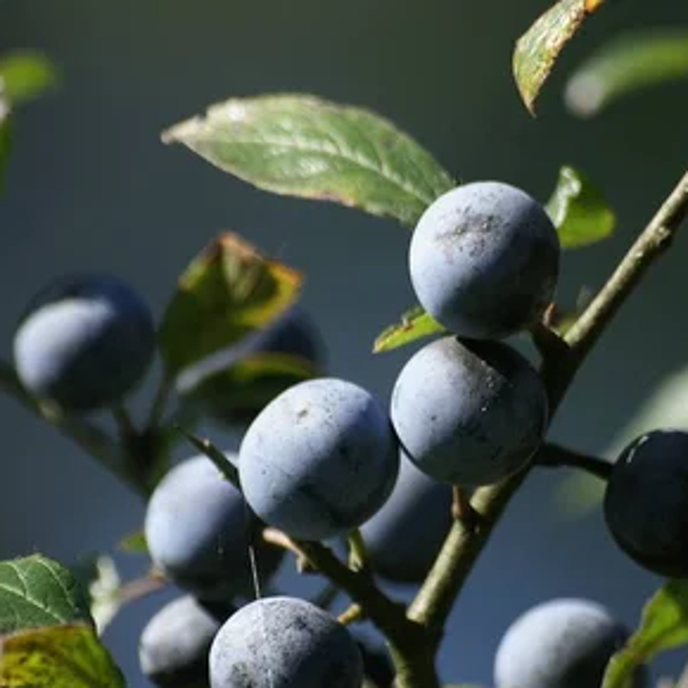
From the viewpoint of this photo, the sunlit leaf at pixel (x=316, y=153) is 9 in away.
